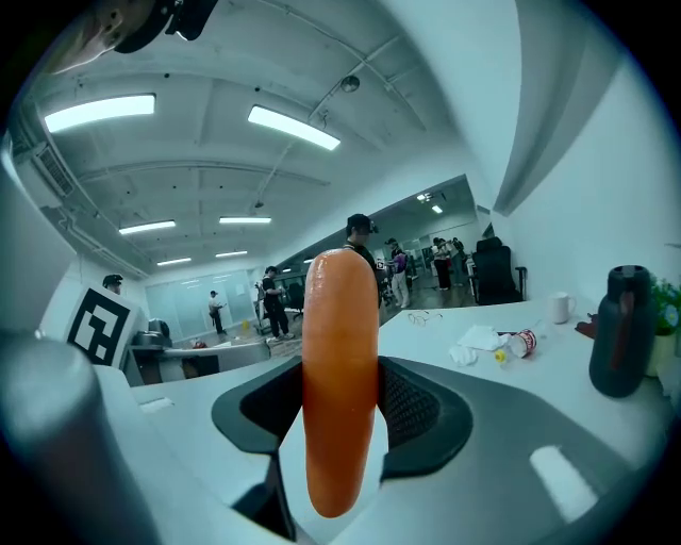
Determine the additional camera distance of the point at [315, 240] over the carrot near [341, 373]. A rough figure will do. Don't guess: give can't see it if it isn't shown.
About 417 centimeters.

